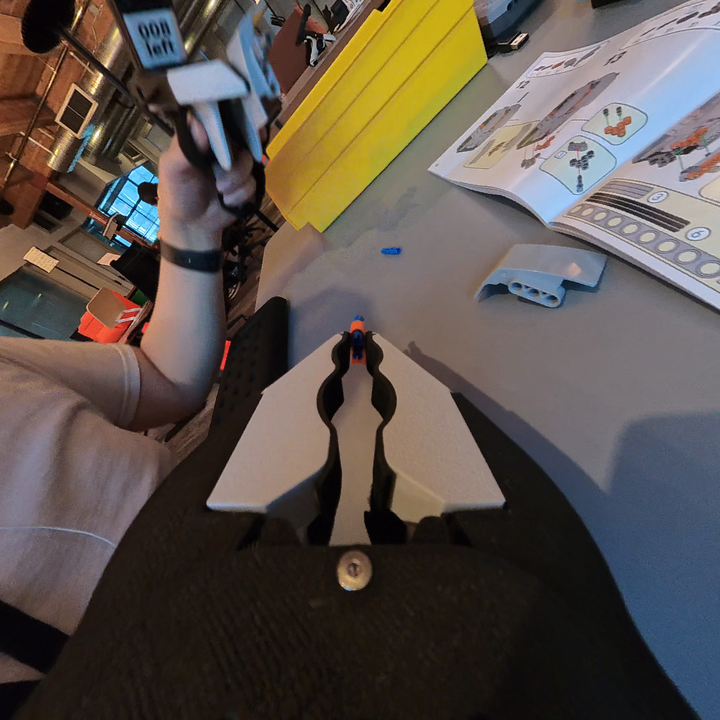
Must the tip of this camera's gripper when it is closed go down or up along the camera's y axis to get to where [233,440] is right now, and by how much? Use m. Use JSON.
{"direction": "down", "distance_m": 0.034}

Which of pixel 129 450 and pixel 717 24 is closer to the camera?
pixel 717 24

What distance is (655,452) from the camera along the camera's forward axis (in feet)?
0.319

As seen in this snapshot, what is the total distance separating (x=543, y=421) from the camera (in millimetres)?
123

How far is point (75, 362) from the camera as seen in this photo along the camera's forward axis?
318 millimetres

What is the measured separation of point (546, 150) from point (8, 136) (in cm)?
776.3

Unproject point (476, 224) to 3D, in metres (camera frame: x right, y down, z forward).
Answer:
(0.082, -0.095, 0.213)

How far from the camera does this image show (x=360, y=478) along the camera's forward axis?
0.557 feet

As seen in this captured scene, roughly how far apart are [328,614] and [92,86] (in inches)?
299.12

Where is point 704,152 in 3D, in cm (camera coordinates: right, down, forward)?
(14.0, -8.5, 12.3)

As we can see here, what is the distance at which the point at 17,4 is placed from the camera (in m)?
3.712

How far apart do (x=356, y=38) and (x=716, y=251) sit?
55.6cm

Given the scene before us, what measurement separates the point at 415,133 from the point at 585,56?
0.183 m

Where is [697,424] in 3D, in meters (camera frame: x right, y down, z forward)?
(0.105, 0.020, 0.094)

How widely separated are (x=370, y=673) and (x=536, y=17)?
50.9cm

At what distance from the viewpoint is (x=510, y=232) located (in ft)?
0.615

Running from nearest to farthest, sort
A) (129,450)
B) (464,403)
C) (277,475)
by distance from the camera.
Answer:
(277,475)
(464,403)
(129,450)

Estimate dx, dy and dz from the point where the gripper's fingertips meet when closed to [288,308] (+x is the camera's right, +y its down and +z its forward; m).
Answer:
(-0.085, -0.049, 0.215)

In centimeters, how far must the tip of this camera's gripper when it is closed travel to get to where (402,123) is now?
33.5

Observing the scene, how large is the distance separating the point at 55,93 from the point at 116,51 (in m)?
1.257

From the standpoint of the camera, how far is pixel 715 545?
81 mm

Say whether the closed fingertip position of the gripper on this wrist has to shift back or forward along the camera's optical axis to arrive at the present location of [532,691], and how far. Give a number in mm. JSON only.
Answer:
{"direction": "back", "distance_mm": 114}

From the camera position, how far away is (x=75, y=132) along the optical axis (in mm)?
4815

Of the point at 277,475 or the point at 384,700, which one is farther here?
the point at 277,475

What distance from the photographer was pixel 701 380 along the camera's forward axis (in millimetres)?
98

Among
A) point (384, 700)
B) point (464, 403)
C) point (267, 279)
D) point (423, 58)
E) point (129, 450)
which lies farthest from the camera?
point (267, 279)

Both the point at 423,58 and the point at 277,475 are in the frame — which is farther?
the point at 423,58
